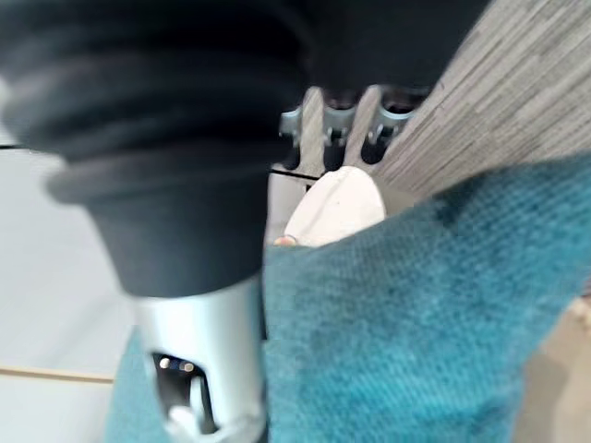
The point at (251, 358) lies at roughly 69 millimeters from the camera.
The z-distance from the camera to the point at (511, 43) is 688 millimeters.
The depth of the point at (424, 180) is 841 millimeters.
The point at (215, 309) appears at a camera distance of 62 millimeters.
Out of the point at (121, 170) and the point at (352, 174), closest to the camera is the point at (121, 170).
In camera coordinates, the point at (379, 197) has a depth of 616 millimeters.
